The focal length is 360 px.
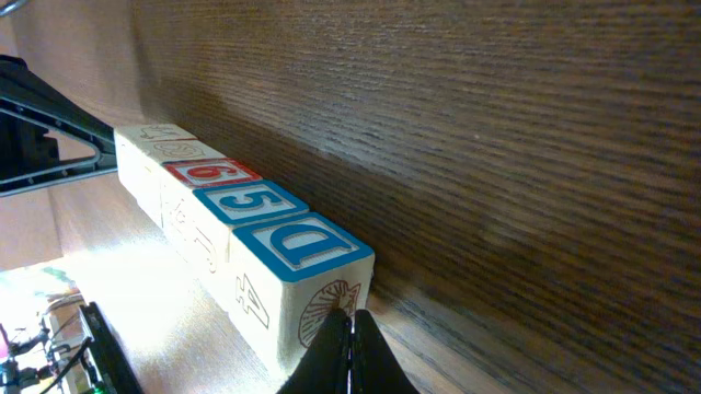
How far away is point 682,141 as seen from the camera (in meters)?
0.055

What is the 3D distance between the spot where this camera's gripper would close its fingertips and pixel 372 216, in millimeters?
31

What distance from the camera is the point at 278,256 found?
9.2 centimetres

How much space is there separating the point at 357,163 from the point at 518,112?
0.046m

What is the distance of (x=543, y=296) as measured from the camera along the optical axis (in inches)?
2.88

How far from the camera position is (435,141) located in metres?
0.085

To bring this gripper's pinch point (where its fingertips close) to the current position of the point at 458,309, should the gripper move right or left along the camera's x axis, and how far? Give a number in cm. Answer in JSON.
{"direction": "right", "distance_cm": 2.8}

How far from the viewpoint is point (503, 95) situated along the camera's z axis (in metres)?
0.072

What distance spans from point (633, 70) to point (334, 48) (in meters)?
0.071

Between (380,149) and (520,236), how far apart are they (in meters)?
0.041

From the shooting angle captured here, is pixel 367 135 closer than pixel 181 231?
Yes

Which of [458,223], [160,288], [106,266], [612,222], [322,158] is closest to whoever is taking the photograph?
[612,222]

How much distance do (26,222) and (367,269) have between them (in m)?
0.962

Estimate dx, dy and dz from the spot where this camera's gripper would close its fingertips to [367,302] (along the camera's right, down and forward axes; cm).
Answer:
(0.6, -0.1, 1.6)

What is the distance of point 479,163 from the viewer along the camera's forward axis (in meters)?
0.078

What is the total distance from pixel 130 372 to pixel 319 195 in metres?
0.477

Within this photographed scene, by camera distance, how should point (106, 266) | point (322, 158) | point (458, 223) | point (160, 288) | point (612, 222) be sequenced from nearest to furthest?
1. point (612, 222)
2. point (458, 223)
3. point (322, 158)
4. point (160, 288)
5. point (106, 266)

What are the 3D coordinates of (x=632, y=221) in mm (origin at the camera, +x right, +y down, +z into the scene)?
(49, 4, 61)

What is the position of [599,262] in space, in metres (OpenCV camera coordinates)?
(0.047, 0.012, 0.065)

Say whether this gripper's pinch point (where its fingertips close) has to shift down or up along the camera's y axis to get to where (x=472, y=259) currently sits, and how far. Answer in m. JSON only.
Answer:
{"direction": "up", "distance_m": 0.020}

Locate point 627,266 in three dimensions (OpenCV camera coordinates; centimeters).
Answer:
(4.9, 1.3, 6.2)

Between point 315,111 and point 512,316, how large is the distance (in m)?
0.079

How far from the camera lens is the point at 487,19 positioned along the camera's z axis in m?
0.071

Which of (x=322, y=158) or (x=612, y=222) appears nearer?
(x=612, y=222)

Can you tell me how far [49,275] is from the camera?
2240 mm

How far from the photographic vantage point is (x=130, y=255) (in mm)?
329

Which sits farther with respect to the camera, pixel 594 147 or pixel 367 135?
pixel 367 135
